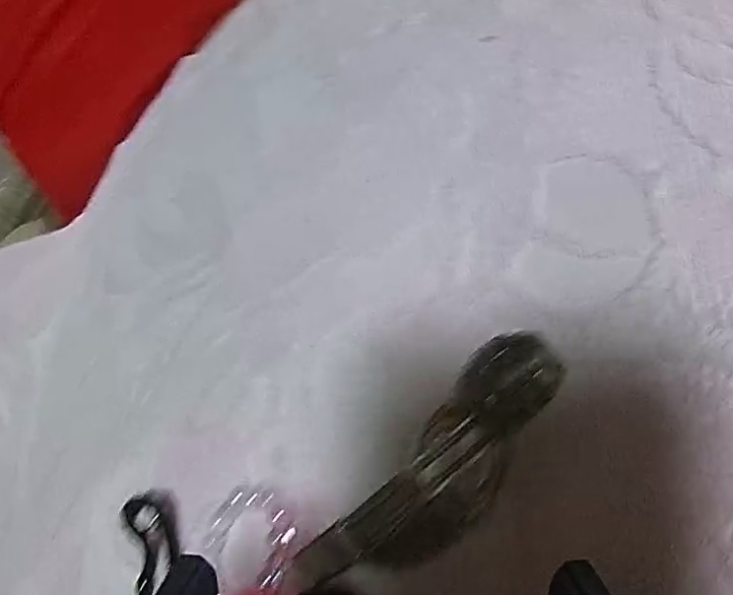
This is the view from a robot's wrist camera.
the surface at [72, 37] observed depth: 66 centimetres
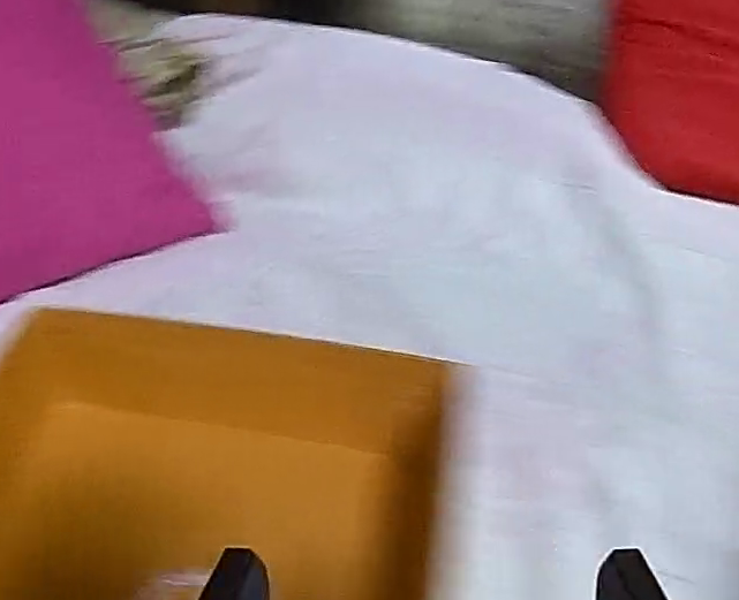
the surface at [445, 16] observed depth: 100 centimetres
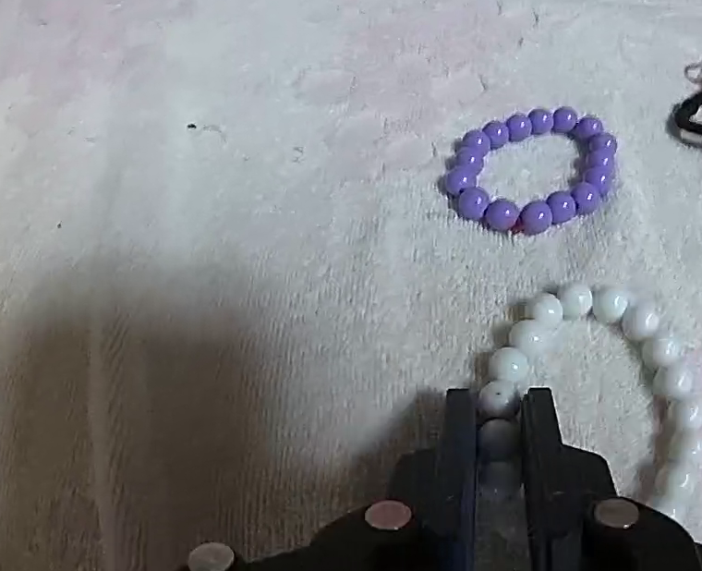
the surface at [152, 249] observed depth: 16 centimetres
